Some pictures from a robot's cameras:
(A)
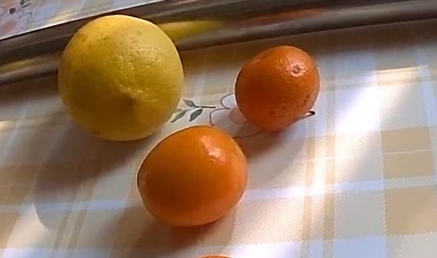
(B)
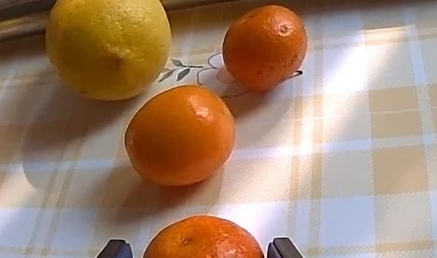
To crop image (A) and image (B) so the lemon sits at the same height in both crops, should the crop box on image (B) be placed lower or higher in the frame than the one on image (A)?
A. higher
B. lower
A

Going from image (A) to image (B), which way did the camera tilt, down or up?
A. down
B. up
A

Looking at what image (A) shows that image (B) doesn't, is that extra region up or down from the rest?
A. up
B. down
A

